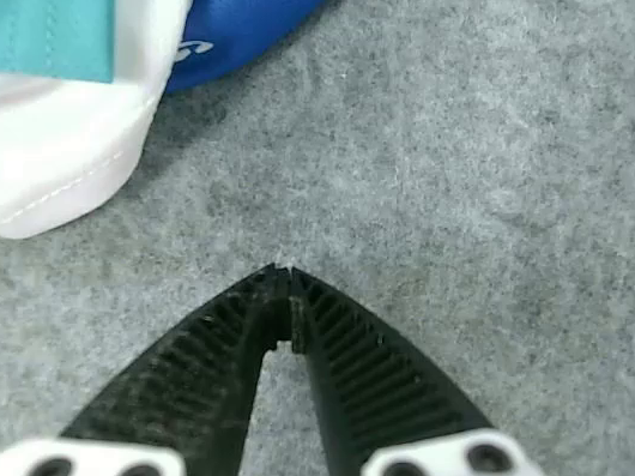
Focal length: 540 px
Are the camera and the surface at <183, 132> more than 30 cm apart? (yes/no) No
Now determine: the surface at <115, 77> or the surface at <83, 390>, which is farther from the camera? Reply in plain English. The surface at <83, 390> is the more distant one.
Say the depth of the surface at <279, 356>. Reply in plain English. Depth: 13.8 cm.
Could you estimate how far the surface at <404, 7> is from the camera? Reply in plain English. Depth: 14.0 cm.
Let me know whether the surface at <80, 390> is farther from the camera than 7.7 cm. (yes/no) Yes
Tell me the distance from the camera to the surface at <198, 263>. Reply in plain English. Close to 13.9 cm.
